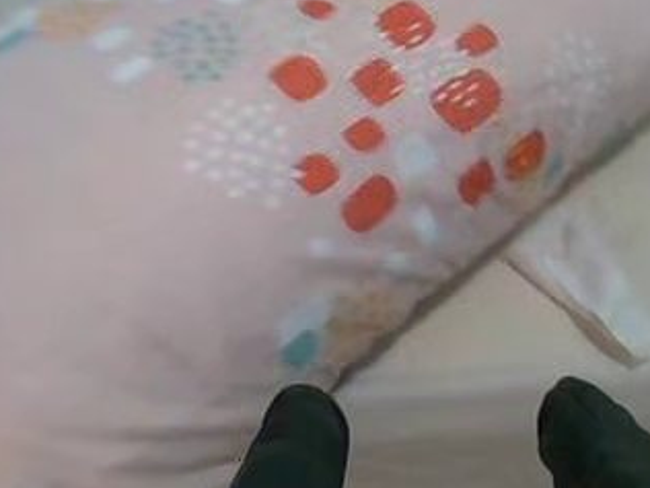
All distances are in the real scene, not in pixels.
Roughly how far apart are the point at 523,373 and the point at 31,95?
1.089 feet

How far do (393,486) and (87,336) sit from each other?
0.253 m

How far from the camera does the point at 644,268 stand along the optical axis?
1.832 feet

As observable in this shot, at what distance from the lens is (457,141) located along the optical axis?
487mm

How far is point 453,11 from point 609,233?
7.48 inches

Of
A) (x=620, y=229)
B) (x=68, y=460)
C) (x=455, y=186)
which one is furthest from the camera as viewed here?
(x=620, y=229)

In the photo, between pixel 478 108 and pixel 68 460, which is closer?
pixel 68 460

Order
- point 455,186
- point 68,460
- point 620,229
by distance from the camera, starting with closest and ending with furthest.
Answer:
point 68,460 < point 455,186 < point 620,229

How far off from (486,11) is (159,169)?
0.228m

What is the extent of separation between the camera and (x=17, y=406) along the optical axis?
15.51 inches

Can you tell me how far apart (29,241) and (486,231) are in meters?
0.263

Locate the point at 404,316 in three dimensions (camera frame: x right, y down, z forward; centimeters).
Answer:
(4.8, 4.4, 50.8)

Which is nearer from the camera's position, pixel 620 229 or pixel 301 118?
pixel 301 118

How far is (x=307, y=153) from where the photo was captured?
454 mm

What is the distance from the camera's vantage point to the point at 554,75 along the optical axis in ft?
1.713

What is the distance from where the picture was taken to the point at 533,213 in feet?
1.950

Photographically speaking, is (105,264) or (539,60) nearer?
(105,264)

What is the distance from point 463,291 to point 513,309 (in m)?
0.035

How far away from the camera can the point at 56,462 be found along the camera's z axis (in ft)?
1.279

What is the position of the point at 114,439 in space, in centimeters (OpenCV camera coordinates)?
(-9.9, 9.2, 40.0)

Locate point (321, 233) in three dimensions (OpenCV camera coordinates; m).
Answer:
(-0.001, -0.005, 0.445)

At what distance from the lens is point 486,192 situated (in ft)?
1.655

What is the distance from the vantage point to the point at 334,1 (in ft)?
1.697
